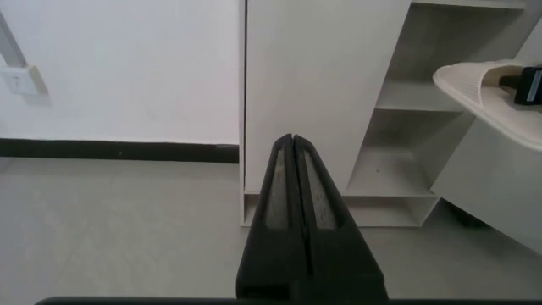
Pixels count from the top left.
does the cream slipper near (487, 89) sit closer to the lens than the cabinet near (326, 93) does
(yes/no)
Yes.
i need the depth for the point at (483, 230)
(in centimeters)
About 60.8 centimeters.
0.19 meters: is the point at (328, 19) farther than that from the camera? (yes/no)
Yes.
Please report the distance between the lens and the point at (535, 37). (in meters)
About 0.340 meters.
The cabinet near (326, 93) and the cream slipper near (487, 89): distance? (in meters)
About 0.174 meters.
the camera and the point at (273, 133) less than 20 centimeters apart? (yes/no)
No.
